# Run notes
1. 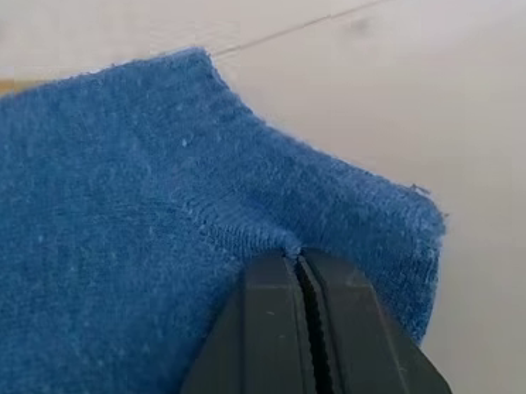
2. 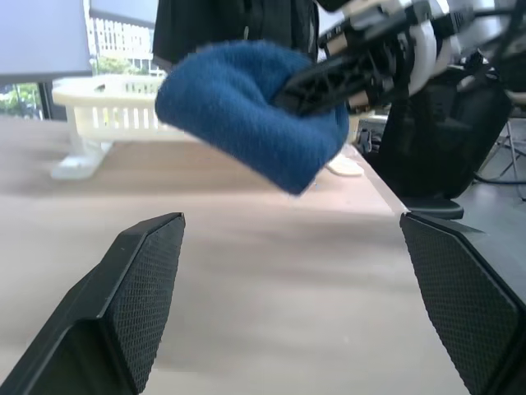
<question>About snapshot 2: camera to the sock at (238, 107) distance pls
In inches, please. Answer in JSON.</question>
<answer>{"answer_in": 5.7}</answer>
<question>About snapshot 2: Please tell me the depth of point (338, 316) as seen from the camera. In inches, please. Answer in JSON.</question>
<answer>{"answer_in": 7.2}</answer>
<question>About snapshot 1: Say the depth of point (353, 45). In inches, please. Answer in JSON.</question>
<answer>{"answer_in": 6.0}</answer>
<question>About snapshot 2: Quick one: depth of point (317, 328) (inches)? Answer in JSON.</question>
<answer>{"answer_in": 6.8}</answer>
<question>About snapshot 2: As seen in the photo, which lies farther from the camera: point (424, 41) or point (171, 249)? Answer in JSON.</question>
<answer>{"answer": "point (424, 41)"}</answer>
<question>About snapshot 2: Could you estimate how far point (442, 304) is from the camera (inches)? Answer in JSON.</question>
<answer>{"answer_in": 3.0}</answer>
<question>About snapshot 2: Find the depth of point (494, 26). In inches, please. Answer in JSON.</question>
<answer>{"answer_in": 8.8}</answer>
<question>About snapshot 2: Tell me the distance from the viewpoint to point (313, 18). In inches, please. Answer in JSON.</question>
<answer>{"answer_in": 33.7}</answer>
